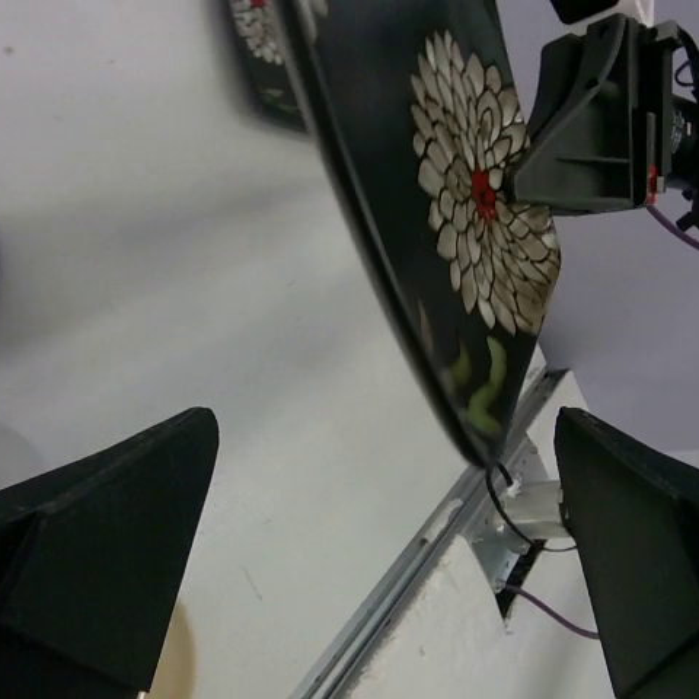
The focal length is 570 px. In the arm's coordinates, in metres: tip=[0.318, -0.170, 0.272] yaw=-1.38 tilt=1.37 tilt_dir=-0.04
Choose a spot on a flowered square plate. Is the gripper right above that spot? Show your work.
Flowered square plate: pixel (404, 80)
Spot straight below the gripper: (33, 505)
Offset right in the picture ≈ 0.008 m
Offset up in the picture ≈ 0.126 m
Picture right, in the arm's axes = (cos(yaw), sin(yaw)) = (cos(-1.38), sin(-1.38)) = (0.190, -0.982)
Picture up, in the arm's axes = (-sin(yaw), cos(yaw)) = (0.982, 0.190)
Move = offset right · picture right + offset up · picture up = 0.008 · (0.190, -0.982) + 0.126 · (0.982, 0.190) = (0.125, 0.016) m
New position = tip + move = (0.318, -0.170) + (0.125, 0.016) = (0.443, -0.154) m
Length of the move = √(0.125² + 0.016²) = 0.126 m
Lined up (within 0.02 m)? 0.126 ≥ 0.02, so no
